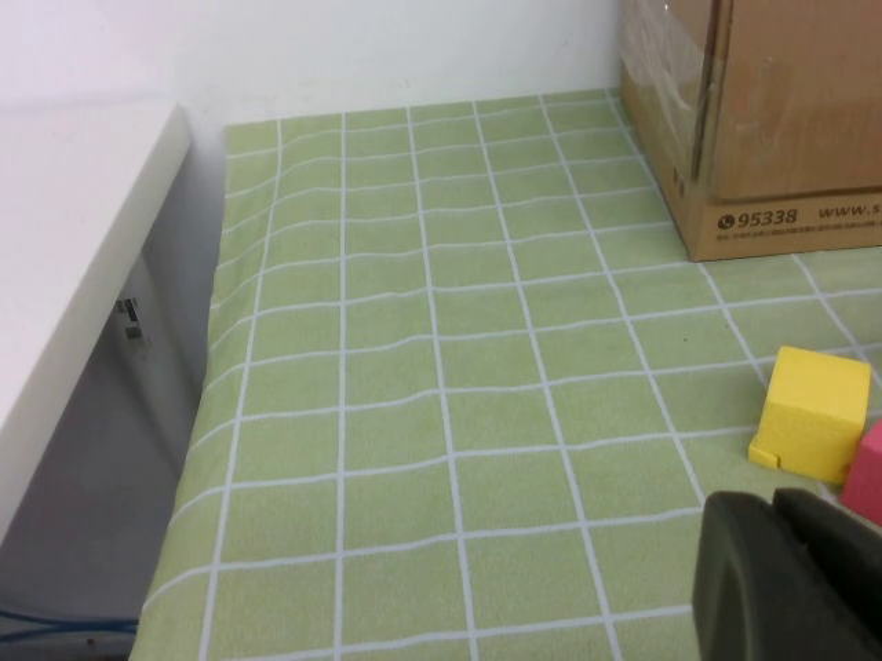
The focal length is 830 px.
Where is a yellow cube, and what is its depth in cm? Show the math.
Pixel: (813, 419)
Edge pixels: (795, 473), (832, 355)
Size in the image = √((832 - 795)² + (473 - 355)²) = 124 px
Actual size ≈ 5.0 cm
Depth = focal length × actual size / size in the image = 830 × 5.0 / 124 = 33.5 cm
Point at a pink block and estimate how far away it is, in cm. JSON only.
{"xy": [862, 495], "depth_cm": 31.5}
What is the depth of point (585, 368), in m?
0.394
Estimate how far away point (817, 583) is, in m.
0.085
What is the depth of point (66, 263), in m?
0.453
